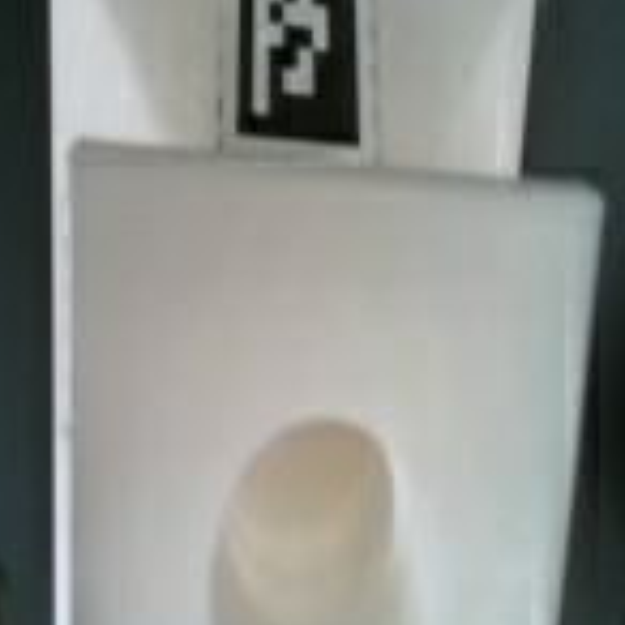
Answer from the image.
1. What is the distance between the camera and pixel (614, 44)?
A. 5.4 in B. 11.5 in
A
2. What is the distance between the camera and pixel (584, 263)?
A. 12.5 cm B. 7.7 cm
B
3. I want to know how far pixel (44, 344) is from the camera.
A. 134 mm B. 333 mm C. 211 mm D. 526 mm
A
